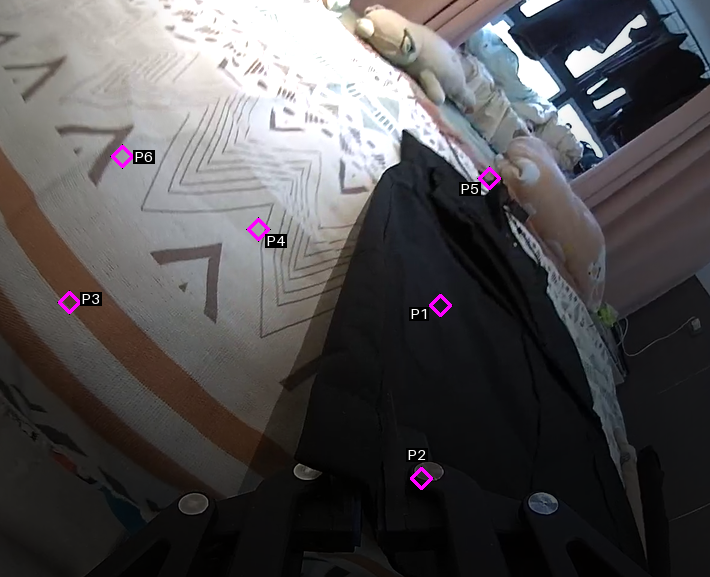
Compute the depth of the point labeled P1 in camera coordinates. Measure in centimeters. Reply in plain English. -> It's roughly 29.9 centimeters from the lens.
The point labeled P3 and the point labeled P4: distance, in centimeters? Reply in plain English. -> Around 11.4 centimeters.
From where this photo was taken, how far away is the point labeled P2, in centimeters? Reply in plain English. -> 7.4 centimeters or so.
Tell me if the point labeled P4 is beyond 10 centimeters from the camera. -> Yes
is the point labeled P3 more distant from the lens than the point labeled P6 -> No
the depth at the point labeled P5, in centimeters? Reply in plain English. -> It's 96.9 centimeters away.
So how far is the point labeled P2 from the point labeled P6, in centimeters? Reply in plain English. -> About 17.5 centimeters, straight-line.
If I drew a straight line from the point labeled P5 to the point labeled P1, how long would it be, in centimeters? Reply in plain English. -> Roughly 80.9 centimeters.
